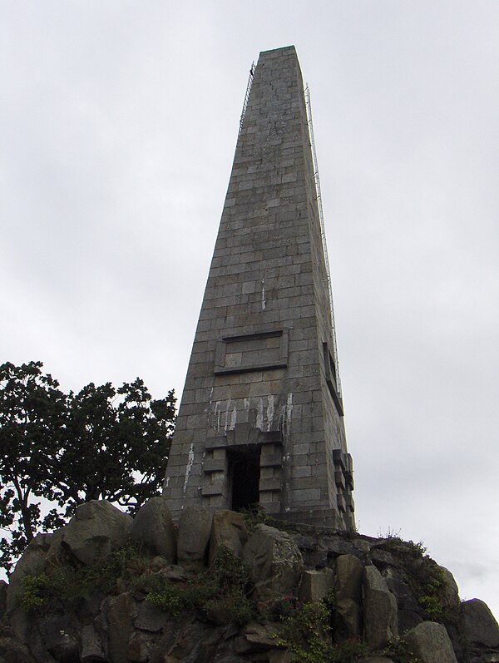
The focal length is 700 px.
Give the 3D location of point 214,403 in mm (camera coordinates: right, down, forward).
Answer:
(-797, 1632, 15867)

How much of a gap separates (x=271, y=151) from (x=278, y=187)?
163cm

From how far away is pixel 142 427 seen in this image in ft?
81.8

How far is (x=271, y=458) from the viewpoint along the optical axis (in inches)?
574

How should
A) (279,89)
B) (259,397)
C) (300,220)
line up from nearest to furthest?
(259,397) → (300,220) → (279,89)

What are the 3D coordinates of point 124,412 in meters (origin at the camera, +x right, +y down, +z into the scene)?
(-4.49, 2.89, 25.23)

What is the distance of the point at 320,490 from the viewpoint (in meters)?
14.0

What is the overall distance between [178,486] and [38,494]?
10.5m

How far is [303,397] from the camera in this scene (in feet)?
50.4

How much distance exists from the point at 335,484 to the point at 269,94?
513 inches

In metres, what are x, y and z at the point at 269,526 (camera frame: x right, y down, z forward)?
(0.33, 3.34, 12.03)

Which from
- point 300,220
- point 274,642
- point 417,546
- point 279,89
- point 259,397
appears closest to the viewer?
point 274,642

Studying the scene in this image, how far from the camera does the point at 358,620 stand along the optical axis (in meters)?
10.5

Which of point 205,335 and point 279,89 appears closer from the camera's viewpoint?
point 205,335

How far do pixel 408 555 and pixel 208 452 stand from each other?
4.84 meters

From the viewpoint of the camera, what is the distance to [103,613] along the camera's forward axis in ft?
36.0

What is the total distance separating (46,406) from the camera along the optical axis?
78.6ft

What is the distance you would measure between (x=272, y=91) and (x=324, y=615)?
1663cm

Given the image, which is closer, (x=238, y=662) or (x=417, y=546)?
(x=238, y=662)

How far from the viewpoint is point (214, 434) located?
15.4 m

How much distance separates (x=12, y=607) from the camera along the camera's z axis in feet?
38.2

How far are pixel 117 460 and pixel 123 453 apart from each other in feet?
1.05

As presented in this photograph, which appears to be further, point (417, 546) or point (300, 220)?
point (300, 220)
